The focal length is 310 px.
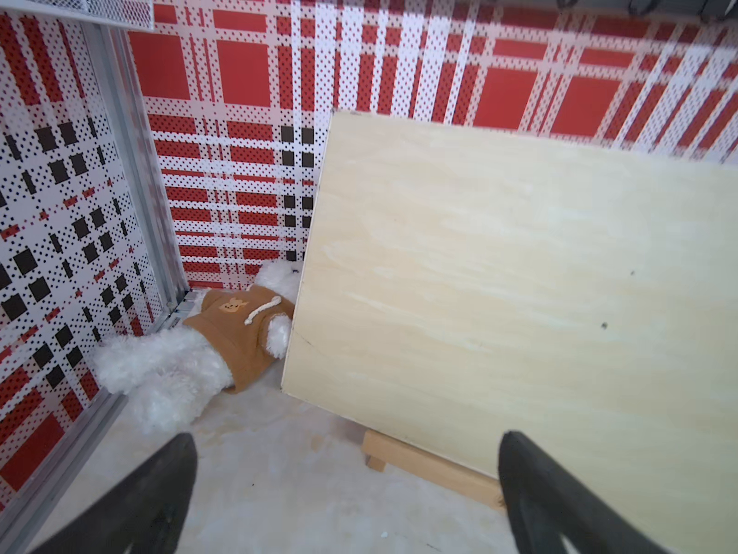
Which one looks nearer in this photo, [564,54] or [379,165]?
[379,165]

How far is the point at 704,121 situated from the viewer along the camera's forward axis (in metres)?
0.472

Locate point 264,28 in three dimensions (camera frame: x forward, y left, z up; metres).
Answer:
(0.385, 0.134, 0.298)

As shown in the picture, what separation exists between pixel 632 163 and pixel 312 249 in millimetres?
287

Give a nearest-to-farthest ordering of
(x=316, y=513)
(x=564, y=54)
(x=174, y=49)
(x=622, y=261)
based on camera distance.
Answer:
(x=622, y=261) → (x=316, y=513) → (x=174, y=49) → (x=564, y=54)

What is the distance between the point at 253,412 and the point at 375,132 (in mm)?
341

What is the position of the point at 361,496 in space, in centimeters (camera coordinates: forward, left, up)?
(33.1, 0.9, -21.7)

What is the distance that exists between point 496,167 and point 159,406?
36.6 centimetres

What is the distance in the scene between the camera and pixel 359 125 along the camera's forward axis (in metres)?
0.308

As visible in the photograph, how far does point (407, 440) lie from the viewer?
329 millimetres

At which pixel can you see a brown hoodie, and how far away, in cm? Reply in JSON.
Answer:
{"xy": [238, 338], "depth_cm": 36.8}

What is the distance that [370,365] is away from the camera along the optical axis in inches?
12.97

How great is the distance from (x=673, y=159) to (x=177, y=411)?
466 millimetres

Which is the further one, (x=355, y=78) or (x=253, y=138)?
(x=253, y=138)

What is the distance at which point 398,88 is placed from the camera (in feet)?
1.422

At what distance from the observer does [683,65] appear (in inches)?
17.00

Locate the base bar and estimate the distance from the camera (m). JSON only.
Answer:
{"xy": [431, 466], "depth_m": 0.310}

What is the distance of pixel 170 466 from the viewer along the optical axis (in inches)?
3.18

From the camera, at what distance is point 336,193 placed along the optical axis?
1.050ft
